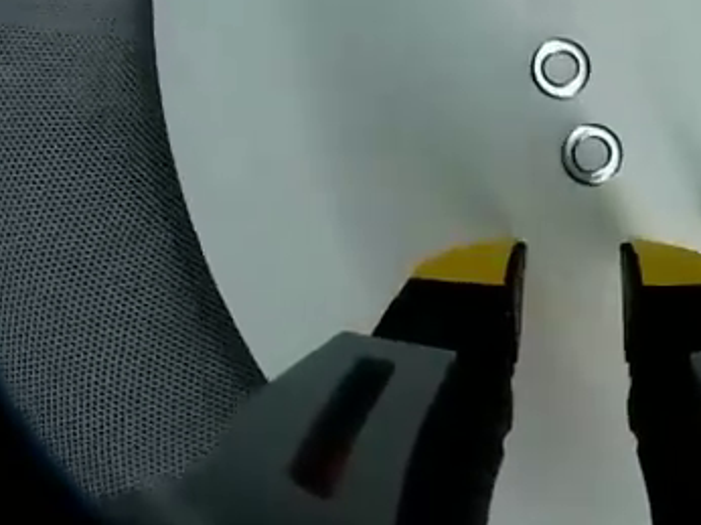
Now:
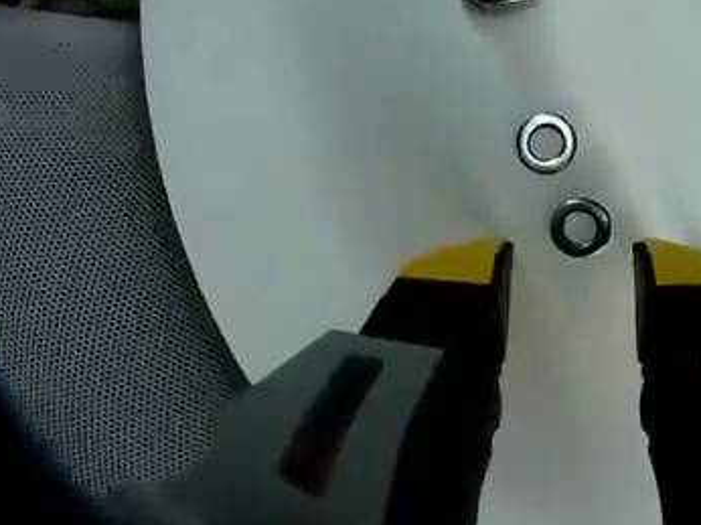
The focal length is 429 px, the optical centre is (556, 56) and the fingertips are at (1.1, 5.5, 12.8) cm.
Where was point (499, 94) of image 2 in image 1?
[516, 19]
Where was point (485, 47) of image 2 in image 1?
out of view
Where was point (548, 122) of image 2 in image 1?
[562, 49]
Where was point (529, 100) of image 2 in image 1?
[545, 27]
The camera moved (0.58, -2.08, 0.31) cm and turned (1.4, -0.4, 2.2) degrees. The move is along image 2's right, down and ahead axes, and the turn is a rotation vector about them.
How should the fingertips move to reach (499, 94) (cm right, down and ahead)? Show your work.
Same point in image 1: (516, 19)
Lens distortion: small
With the camera's turn undone = (516, 19) rotated by (-1.4, 0.4, -2.2) degrees = (518, 31)
Shift in y = 31 − 94 = -63 px
Pixels from centre = 31 − 56 = -25 px
Depth = (focal length × move down − pixels from centre × move ahead) / shift = (429 × (-2.08) − (-25) × 0.31) / (-63) = (-892.32 − (-7.75)) / (-63) = -884.57 / (-63) = 14.0 cm
Right of the camera = (x − centre x) × depth / focal length = (499 − 556) × 14.0 / 429 = -1.9 cm
Down from the camera = (y − centre y) × depth / focal length = (94 − 56) × 14.0 / 429 = 1.2 cm
From the fingertips = (right, down, depth) − fingertips = (-1.9, 1.2, 14.0) − (1.1, 5.5, 12.8) = (-3.0, -4.3, 1.2) cm
Between the fingers? no
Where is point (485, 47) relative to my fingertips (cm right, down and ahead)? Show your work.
Same point in image 1: out of view, so can't triangulate
Estimated depth ≈ 14.5 cm
Right of the camera = (x − centre x) × depth / focal length = (485 − 556) × 14.5 / 429 = -2.4 cm
Down from the camera = (y − centre y) × depth / focal length = (47 − 56) × 14.5 / 429 = -0.3 cm
From the fingertips = (right, down, depth) − fingertips = (-2.4, -0.3, 14.5) − (1.1, 5.5, 12.8) = (-3.5, -5.8, 1.7) cm
Between the fingers? no
